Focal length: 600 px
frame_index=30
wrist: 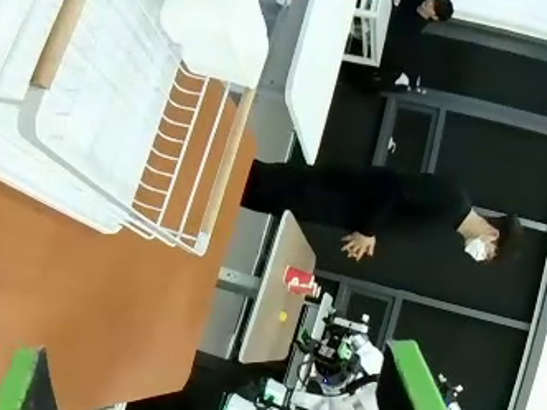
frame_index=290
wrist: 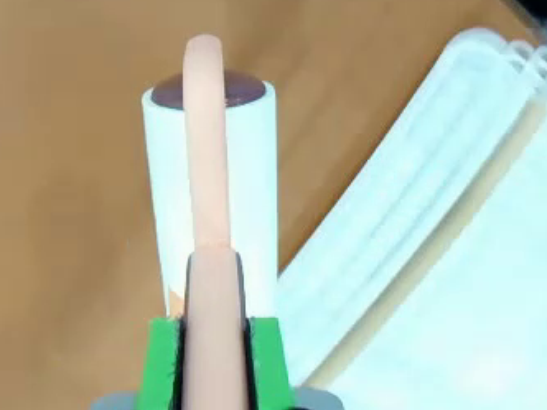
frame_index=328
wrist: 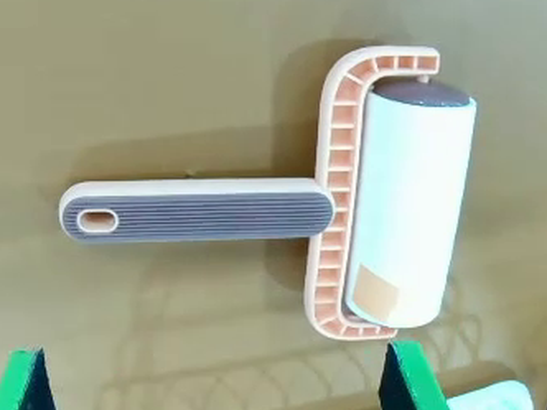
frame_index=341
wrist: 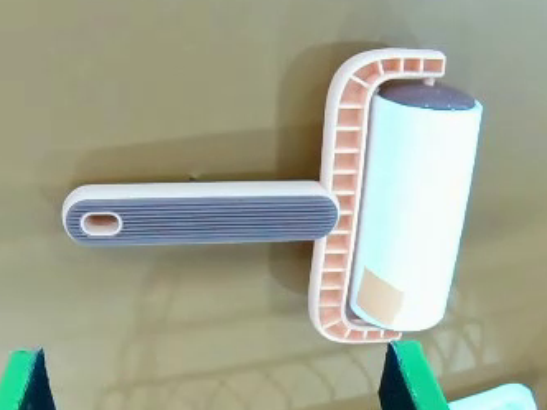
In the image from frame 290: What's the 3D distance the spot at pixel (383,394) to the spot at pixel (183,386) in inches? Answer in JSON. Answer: {"value_in": 17.7}
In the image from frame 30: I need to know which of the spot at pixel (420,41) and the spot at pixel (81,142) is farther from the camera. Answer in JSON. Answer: {"value": "spot at pixel (420,41)"}
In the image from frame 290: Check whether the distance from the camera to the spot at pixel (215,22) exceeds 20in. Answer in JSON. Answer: {"value": false}
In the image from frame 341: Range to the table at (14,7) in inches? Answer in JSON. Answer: {"value_in": 8.1}
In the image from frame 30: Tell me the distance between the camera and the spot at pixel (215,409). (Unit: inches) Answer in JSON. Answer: {"value_in": 80.6}
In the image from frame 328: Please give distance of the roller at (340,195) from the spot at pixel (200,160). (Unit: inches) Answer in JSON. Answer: {"value_in": 2.4}
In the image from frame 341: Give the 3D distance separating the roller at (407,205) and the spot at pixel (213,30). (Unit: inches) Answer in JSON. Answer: {"value_in": 4.1}
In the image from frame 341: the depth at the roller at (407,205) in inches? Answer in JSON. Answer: {"value_in": 9.3}
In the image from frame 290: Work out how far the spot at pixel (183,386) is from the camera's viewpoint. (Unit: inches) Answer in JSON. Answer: {"value_in": 4.9}
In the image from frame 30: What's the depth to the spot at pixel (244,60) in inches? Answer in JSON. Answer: {"value_in": 30.7}
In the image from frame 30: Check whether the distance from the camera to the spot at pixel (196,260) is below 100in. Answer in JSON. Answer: {"value": true}
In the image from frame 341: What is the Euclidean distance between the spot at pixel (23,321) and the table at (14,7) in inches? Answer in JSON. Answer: {"value_in": 5.6}
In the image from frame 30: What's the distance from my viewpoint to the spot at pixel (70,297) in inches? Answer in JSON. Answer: {"value_in": 27.8}
